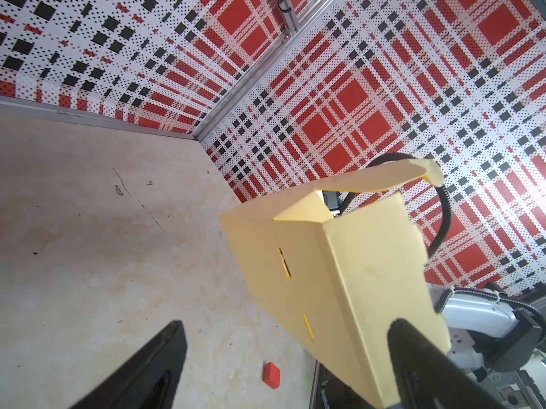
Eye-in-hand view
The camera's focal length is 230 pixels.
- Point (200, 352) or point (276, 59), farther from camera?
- Looks like point (276, 59).
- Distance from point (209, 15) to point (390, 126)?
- Around 0.57 meters, point to point.
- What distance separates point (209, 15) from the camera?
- Close to 0.52 meters.
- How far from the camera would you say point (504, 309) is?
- 0.37 meters, roughly.
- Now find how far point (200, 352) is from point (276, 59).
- About 0.77 meters.
